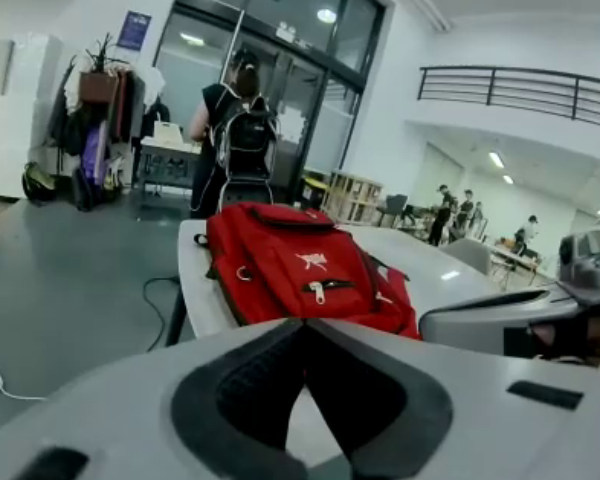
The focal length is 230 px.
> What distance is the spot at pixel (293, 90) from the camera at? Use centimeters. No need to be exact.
311 centimeters
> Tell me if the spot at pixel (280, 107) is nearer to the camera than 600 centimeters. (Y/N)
Y
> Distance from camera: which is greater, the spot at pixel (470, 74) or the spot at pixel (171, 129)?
the spot at pixel (470, 74)
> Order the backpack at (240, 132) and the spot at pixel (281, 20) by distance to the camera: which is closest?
the backpack at (240, 132)
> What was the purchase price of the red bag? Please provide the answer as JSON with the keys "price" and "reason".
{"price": null, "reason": "The purchase price cannot be determined from the photo."}
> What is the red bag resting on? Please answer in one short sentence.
The red bag is resting on a white table.
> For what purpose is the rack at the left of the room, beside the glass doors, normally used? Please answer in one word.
Hanging
